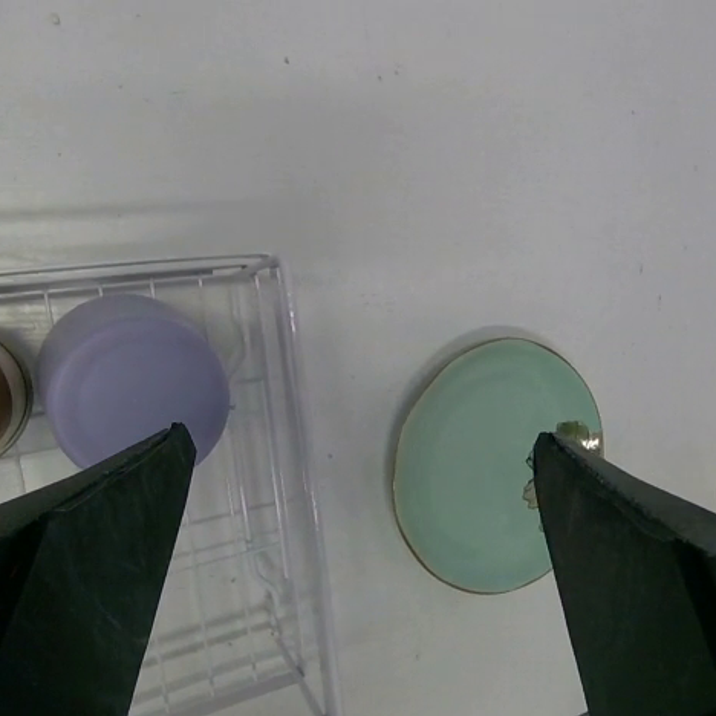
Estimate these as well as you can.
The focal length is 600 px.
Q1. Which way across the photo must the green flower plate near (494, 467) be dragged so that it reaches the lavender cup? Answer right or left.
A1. Left.

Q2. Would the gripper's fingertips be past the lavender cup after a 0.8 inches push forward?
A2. No.

